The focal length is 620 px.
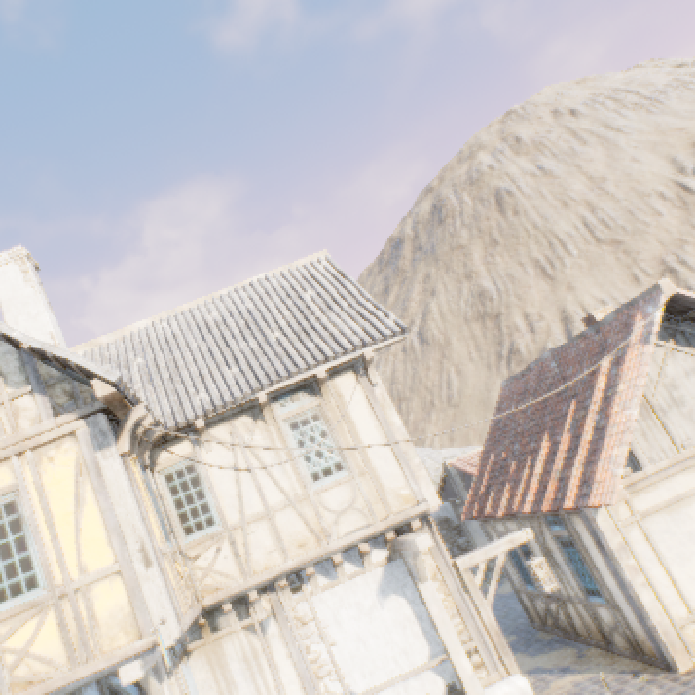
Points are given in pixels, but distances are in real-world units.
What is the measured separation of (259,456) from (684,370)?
831 cm

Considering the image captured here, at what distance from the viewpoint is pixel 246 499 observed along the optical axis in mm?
10926

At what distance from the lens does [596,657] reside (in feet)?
44.9

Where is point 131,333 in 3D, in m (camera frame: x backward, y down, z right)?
(-13.42, -0.30, -4.91)

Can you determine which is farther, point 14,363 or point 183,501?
point 183,501

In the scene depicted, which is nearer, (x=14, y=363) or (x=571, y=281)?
(x=14, y=363)

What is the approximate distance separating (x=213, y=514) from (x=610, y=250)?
203 feet

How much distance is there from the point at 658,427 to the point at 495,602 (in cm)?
1076

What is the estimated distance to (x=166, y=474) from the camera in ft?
35.5

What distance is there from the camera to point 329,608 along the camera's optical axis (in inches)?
440

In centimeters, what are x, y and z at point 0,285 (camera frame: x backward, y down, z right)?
(-1245, -135, -755)

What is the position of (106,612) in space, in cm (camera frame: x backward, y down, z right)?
(-730, 328, -299)

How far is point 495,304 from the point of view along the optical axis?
2749 inches

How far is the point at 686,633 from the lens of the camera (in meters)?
11.9

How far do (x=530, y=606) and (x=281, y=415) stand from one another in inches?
369

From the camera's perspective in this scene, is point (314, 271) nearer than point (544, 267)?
Yes

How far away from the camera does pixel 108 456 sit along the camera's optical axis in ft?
25.7

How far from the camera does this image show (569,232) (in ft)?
231

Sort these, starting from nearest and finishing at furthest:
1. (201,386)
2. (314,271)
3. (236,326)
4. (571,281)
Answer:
1. (201,386)
2. (236,326)
3. (314,271)
4. (571,281)

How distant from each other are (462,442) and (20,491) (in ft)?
174

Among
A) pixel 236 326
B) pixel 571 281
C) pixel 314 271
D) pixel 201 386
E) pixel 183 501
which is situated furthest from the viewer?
pixel 571 281

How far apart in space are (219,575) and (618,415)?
25.2 ft

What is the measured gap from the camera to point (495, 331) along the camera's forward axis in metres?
66.8
